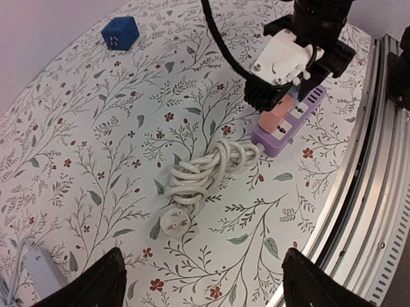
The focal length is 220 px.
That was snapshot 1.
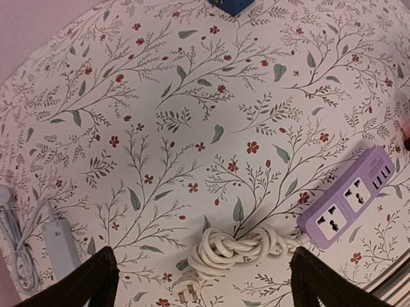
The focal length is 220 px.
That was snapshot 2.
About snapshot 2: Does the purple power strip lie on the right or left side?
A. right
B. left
A
